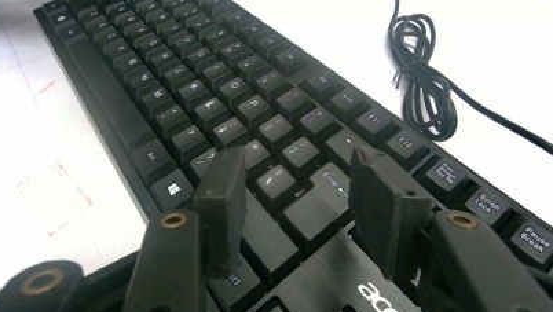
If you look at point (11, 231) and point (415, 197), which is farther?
point (11, 231)

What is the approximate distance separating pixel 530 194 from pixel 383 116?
8.4 cm

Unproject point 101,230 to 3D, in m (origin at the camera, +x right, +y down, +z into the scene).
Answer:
(-0.086, 0.036, 0.145)

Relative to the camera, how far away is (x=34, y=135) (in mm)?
180

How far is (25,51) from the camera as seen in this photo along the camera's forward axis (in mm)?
229

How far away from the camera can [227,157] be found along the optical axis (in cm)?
9.3

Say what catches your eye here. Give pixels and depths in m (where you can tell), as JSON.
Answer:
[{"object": "Enter key", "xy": [320, 195], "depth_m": 0.129}, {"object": "coiled cable", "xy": [423, 79]}]

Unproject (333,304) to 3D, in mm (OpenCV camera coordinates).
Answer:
(21, 54, 109)

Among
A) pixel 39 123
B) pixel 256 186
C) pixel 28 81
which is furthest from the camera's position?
pixel 28 81

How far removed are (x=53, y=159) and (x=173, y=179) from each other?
3.44 inches

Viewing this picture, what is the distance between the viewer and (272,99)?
16.6 centimetres

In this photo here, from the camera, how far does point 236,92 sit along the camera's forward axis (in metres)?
0.166

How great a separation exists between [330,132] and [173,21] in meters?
0.144

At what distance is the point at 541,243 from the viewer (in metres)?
0.115

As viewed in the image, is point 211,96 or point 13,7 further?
point 13,7

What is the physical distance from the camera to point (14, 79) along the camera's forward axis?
0.690 ft

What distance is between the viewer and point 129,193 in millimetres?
156

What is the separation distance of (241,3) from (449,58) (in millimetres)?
172
